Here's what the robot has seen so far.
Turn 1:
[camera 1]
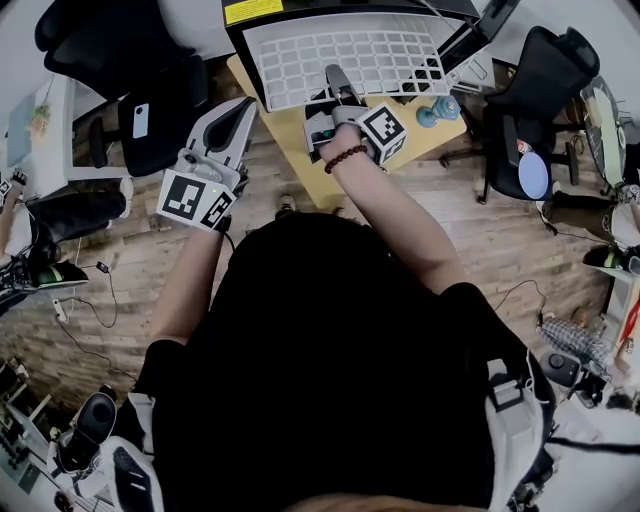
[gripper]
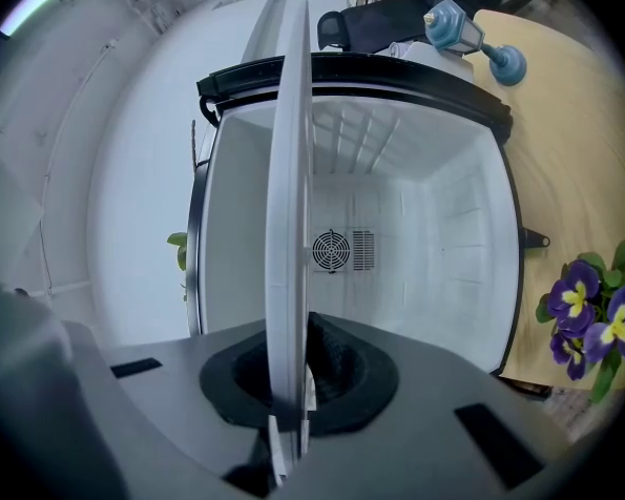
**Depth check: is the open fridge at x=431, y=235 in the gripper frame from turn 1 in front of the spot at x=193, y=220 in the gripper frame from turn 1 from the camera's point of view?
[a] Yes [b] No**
b

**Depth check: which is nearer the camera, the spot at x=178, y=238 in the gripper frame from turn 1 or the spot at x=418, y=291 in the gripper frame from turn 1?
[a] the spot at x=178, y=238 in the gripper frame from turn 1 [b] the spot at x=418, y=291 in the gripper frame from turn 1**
a

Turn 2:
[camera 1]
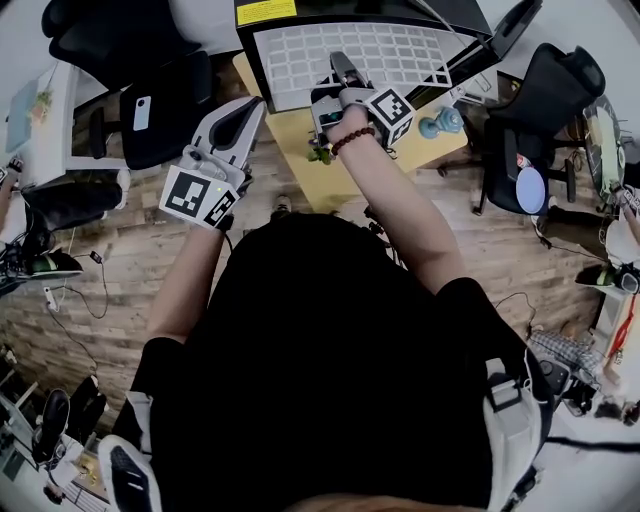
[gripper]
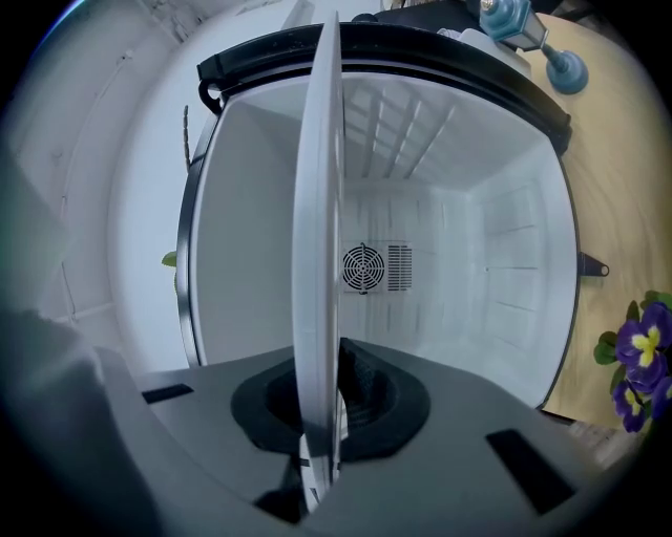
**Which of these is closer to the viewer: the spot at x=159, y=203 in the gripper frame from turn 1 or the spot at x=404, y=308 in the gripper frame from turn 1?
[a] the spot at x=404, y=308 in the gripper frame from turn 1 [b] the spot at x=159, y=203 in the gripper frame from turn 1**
a

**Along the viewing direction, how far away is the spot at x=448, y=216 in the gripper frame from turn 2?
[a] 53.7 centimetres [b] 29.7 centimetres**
b

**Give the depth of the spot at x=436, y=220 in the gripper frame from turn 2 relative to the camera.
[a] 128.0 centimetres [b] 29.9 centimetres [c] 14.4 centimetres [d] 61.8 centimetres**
b

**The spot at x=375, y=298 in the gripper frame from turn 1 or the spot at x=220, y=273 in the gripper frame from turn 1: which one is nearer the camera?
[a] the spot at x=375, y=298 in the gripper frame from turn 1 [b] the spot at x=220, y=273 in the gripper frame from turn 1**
b

